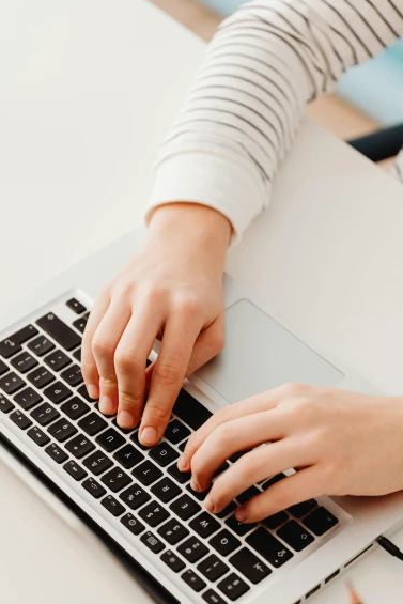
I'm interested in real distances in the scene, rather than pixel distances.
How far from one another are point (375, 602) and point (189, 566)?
12 centimetres

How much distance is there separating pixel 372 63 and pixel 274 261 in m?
1.20

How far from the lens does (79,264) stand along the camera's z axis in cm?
73

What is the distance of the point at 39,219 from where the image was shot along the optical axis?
0.77 meters

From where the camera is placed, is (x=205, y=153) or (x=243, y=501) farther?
(x=205, y=153)

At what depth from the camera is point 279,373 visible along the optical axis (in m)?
0.66

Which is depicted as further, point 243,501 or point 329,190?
point 329,190

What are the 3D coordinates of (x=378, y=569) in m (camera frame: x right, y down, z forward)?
(0.12, 0.18, 0.57)

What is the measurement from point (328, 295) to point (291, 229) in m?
0.08

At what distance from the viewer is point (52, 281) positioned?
716 mm

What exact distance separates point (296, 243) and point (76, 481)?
0.96ft

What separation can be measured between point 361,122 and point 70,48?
1.10 meters

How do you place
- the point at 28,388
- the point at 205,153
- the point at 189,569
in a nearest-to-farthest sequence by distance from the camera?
the point at 189,569
the point at 28,388
the point at 205,153

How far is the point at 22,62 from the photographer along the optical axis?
89 cm

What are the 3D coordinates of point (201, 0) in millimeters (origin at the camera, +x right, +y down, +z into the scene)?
(0, -698, 2063)

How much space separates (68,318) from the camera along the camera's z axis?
27.2 inches

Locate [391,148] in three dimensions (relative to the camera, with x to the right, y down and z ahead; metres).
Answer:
(0.21, -0.17, 0.99)

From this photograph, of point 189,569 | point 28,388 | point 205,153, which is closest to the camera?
point 189,569

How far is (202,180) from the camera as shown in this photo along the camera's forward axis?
0.76 m

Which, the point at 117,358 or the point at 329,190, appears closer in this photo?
the point at 117,358

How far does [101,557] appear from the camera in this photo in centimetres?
57

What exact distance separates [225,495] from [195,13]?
1711 millimetres

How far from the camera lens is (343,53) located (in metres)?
0.89
